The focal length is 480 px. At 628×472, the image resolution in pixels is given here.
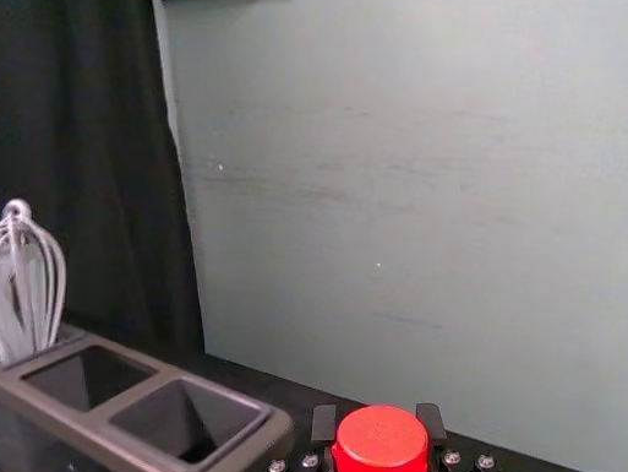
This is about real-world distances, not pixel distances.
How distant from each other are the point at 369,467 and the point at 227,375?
18.76 inches

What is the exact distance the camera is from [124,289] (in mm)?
949

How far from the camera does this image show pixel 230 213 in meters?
0.91

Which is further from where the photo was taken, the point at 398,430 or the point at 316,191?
the point at 316,191

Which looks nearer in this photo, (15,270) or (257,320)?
(15,270)

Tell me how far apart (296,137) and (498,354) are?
1.525ft

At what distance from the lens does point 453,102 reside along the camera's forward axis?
25.34 inches

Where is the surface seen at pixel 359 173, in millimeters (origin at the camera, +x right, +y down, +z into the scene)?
(71, -97, 748)

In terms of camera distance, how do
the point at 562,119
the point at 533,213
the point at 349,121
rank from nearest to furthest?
the point at 562,119 < the point at 533,213 < the point at 349,121

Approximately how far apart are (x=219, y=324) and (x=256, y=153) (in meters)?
0.39

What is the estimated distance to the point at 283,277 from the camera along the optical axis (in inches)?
35.04

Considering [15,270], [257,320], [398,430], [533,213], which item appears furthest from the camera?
[257,320]

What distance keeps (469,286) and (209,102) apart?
21.29 inches

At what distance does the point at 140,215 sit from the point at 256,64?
1.178 feet

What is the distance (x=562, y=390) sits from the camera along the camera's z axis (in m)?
0.67

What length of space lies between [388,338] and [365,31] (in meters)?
0.48

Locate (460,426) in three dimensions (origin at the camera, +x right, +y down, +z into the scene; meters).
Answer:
(0.245, 0.317, 0.782)

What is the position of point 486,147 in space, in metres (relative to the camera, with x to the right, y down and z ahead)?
(0.232, -0.119, 0.636)

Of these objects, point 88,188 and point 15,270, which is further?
point 88,188

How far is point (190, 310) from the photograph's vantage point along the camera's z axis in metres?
0.99

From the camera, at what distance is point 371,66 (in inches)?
27.16

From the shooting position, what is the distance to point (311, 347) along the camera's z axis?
0.91m

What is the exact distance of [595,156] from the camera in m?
0.57
